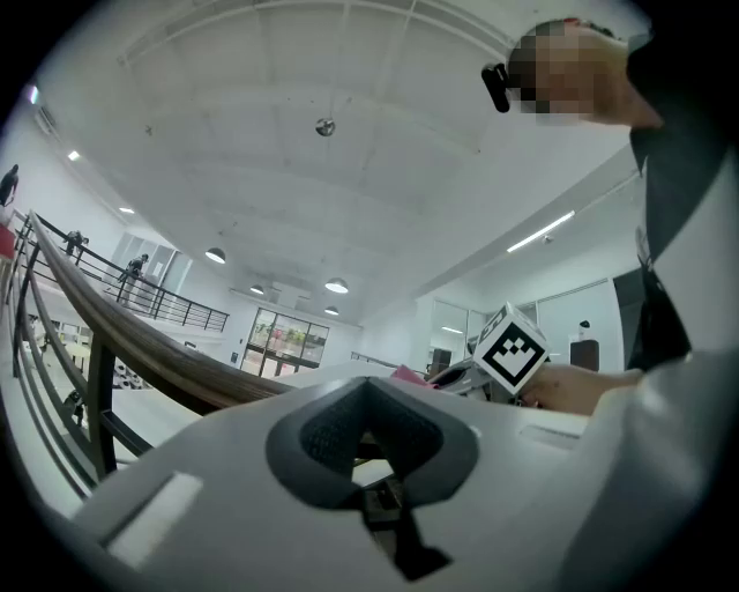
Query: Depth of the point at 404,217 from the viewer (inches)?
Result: 113.7 in
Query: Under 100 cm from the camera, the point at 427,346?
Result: no
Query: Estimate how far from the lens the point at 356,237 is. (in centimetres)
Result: 357.2 cm
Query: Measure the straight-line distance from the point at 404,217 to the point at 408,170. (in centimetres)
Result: 87.7 cm
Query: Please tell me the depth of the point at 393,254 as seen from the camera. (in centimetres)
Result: 381.7 cm
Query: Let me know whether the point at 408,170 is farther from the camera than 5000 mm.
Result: no
